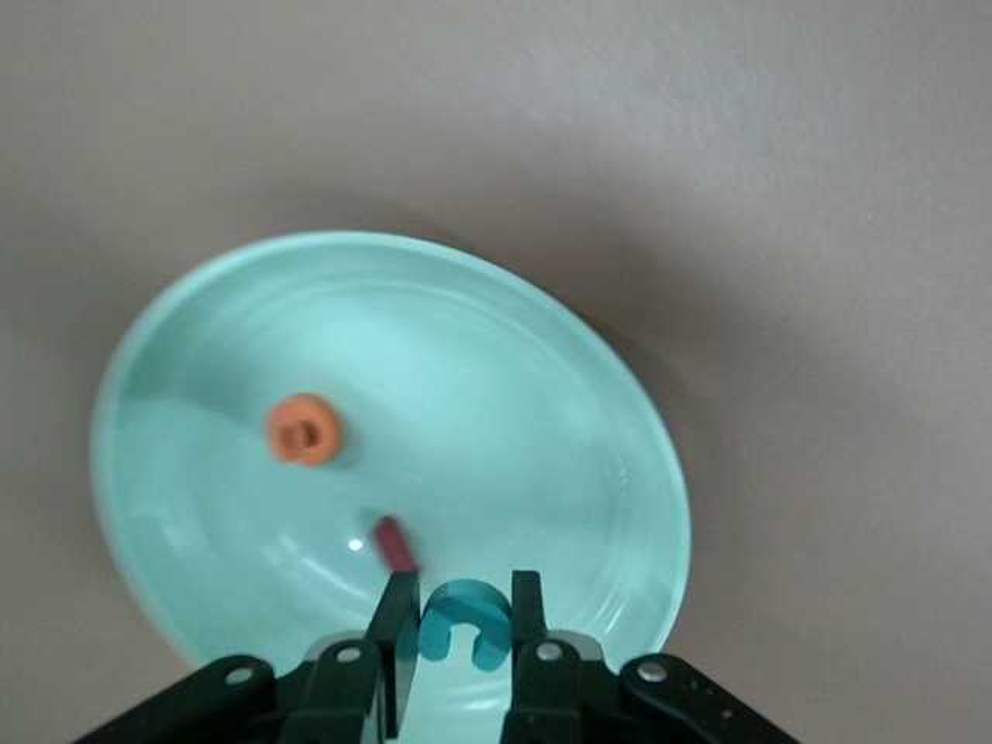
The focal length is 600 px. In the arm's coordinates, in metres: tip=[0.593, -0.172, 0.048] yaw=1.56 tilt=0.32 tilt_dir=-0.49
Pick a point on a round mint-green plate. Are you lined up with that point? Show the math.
Round mint-green plate: pixel (501, 430)
Where the gripper would land: (463, 605)
Gap right in the picture ≈ 0.004 m
Gap up in the picture ≈ 0.030 m
Picture right, in the arm's axes = (cos(yaw), sin(yaw)) = (cos(1.56), sin(1.56)) = (0.011, 1.000)
Picture up, in the arm's axes = (-sin(yaw), cos(yaw)) = (-1.000, 0.011)
Move = gap right · picture right + gap up · picture up = 0.004 · (0.011, 1.000) + 0.030 · (-1.000, 0.011) = (-0.030, 0.004) m
Target = tip + move = (0.593, -0.172) + (-0.030, 0.004) = (0.563, -0.168) m
Distance to move = √((-0.030)² + 0.004²) = 0.030 m
Lined up (within 0.02 m)? 0.030 ≥ 0.02, so no
